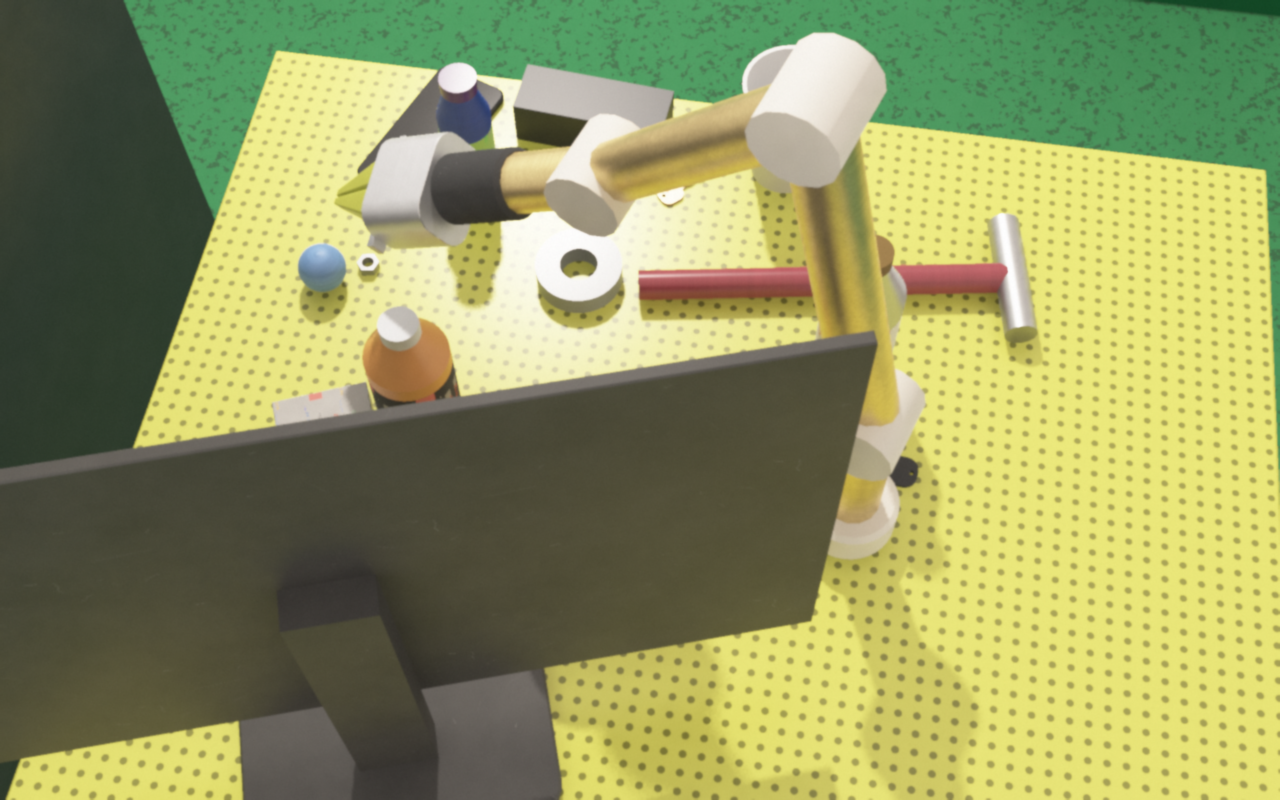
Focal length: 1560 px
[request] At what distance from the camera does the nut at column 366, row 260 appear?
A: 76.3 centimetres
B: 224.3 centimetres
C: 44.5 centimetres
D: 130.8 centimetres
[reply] D
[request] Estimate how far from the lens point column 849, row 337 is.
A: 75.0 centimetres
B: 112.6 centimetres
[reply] A
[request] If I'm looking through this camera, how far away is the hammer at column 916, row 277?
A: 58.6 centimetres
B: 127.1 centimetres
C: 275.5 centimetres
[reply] B
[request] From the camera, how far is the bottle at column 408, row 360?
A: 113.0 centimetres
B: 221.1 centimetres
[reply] A
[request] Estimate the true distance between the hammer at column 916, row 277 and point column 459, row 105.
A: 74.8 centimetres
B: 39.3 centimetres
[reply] B
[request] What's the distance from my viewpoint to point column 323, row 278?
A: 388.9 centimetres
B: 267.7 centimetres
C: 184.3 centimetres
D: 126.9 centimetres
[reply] D
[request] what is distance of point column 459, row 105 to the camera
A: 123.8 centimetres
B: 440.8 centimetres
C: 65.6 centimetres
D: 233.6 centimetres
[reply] A
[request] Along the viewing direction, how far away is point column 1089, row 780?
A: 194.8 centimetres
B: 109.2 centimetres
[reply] B
